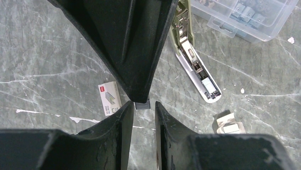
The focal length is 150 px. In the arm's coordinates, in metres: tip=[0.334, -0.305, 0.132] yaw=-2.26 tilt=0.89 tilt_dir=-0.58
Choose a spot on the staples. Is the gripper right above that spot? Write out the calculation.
Staples: pixel (143, 105)
Spot straight below the gripper: (143, 103)
Gap right in the image ≈ 0.002 m
Gap up in the image ≈ 0.001 m
Image right, in the arm's axes = (cos(yaw), sin(yaw)) = (cos(-2.26), sin(-2.26)) = (-0.636, -0.772)
Image up, in the arm's axes = (-sin(yaw), cos(yaw)) = (0.772, -0.636)
Move = gap right * image right + gap up * image up = 0.002 * (-0.636, -0.772) + 0.001 * (0.772, -0.636) = (-0.001, -0.002) m
New position = tip + move = (0.334, -0.305) + (-0.001, -0.002) = (0.333, -0.307) m
Distance to move = sqrt((-0.001)^2 + (-0.002)^2) = 0.002 m
Lined up (within 0.02 m)? 0.002 < 0.02, so yes
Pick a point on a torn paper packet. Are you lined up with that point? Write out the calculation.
Torn paper packet: pixel (228, 124)
Spot straight below the gripper: (143, 103)
Gap right in the image ≈ 0.122 m
Gap up in the image ≈ -0.046 m
Image right, in the arm's axes = (cos(yaw), sin(yaw)) = (cos(-2.26), sin(-2.26)) = (-0.636, -0.772)
Image up, in the arm's axes = (-sin(yaw), cos(yaw)) = (0.772, -0.636)
Move = gap right * image right + gap up * image up = 0.122 * (-0.636, -0.772) + (-0.046) * (0.772, -0.636) = (-0.113, -0.065) m
New position = tip + move = (0.334, -0.305) + (-0.113, -0.065) = (0.221, -0.370) m
Distance to move = sqrt((-0.113)^2 + (-0.065)^2) = 0.130 m
Lined up (within 0.02 m)? 0.130 >= 0.02, so no
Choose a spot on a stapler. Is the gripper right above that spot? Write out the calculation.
Stapler: pixel (196, 67)
Spot straight below the gripper: (143, 103)
Gap right in the image ≈ 0.063 m
Gap up in the image ≈ 0.046 m
Image right, in the arm's axes = (cos(yaw), sin(yaw)) = (cos(-2.26), sin(-2.26)) = (-0.636, -0.772)
Image up, in the arm's axes = (-sin(yaw), cos(yaw)) = (0.772, -0.636)
Move = gap right * image right + gap up * image up = 0.063 * (-0.636, -0.772) + 0.046 * (0.772, -0.636) = (-0.005, -0.078) m
New position = tip + move = (0.334, -0.305) + (-0.005, -0.078) = (0.329, -0.383) m
Distance to move = sqrt((-0.005)^2 + (-0.078)^2) = 0.078 m
Lined up (within 0.02 m)? 0.078 >= 0.02, so no
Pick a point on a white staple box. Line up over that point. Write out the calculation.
White staple box: pixel (109, 97)
Spot straight below the gripper: (143, 103)
Gap right in the image ≈ -0.074 m
Gap up in the image ≈ -0.003 m
Image right, in the arm's axes = (cos(yaw), sin(yaw)) = (cos(-2.26), sin(-2.26)) = (-0.636, -0.772)
Image up, in the arm's axes = (-sin(yaw), cos(yaw)) = (0.772, -0.636)
Move = gap right * image right + gap up * image up = -0.074 * (-0.636, -0.772) + (-0.003) * (0.772, -0.636) = (0.045, 0.059) m
New position = tip + move = (0.334, -0.305) + (0.045, 0.059) = (0.379, -0.246) m
Distance to move = sqrt(0.045^2 + 0.059^2) = 0.074 m
Lined up before moving (within 0.02 m)? 0.074 >= 0.02, so no
